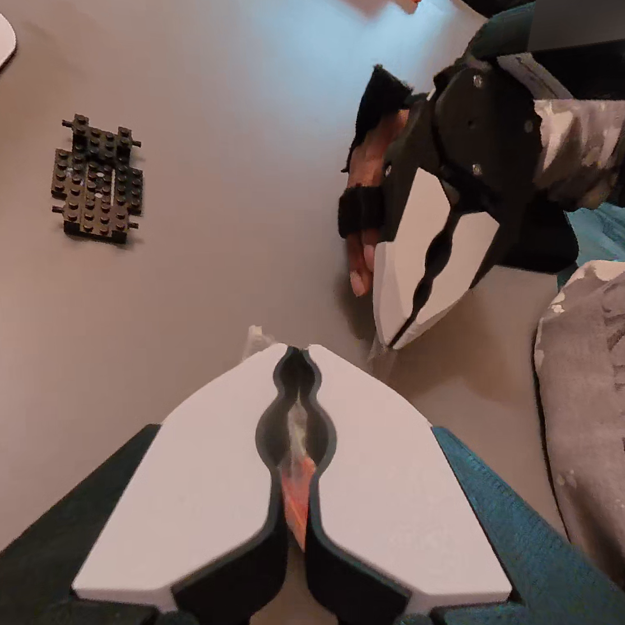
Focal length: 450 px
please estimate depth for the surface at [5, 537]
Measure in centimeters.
17.3 centimeters
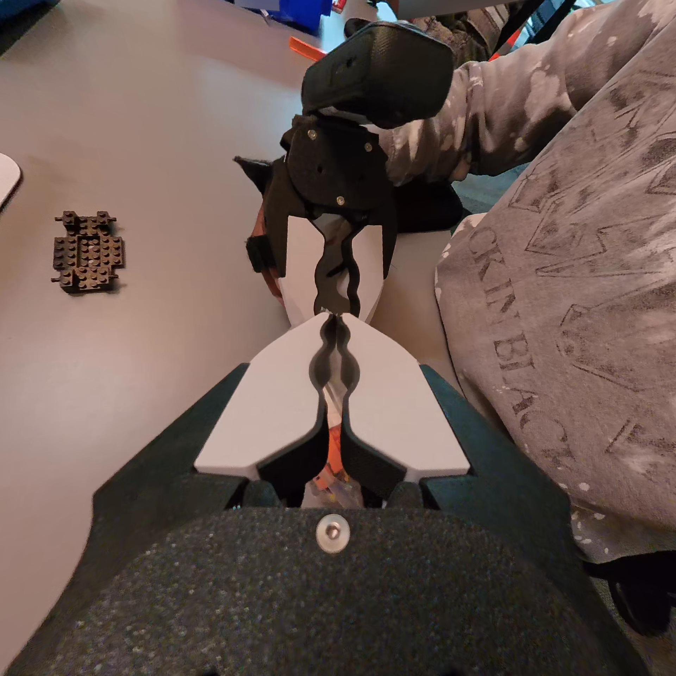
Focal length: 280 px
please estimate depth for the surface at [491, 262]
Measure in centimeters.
28.8 centimeters
